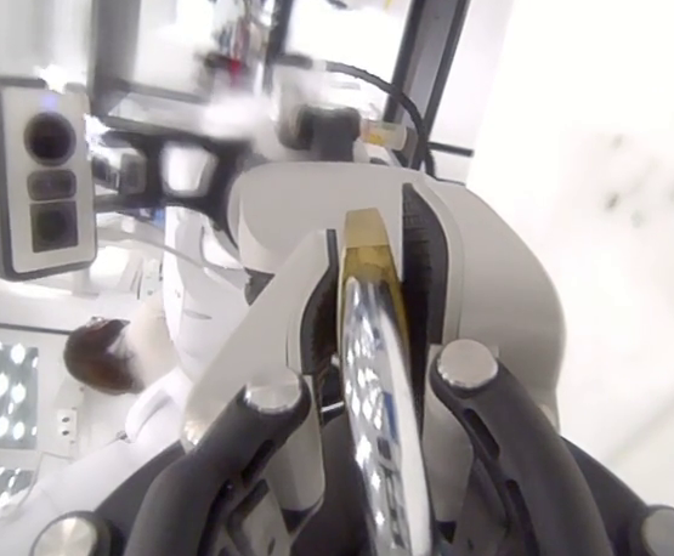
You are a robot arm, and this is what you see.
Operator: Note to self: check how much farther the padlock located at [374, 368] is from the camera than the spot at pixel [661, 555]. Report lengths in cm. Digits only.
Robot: 2.7
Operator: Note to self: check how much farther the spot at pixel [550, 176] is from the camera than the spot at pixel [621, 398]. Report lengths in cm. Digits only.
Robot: 8.8
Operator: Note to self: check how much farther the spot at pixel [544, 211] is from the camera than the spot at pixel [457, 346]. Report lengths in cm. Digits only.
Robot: 29.3
